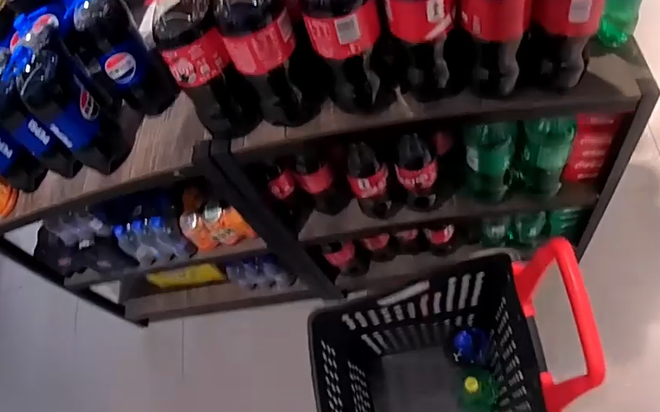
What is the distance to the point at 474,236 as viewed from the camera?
1.344 meters

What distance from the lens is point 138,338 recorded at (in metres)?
1.645

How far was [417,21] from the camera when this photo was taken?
63.8 centimetres

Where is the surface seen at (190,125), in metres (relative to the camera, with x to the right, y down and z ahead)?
(-0.269, -0.152, 0.899)

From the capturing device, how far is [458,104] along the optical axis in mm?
781

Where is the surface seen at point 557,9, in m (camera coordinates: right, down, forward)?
(0.294, -0.285, 0.596)

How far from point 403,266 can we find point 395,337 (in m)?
0.206

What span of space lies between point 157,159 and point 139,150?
2.51 inches

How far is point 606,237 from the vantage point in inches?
55.31

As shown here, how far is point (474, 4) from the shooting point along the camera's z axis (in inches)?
23.83

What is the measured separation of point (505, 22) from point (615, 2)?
23.9 cm

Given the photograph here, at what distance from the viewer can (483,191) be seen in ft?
3.404

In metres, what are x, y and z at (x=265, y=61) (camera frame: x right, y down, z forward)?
(-0.101, -0.203, 0.679)

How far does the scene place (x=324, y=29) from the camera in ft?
2.097

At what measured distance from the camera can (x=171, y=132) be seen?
0.910 meters
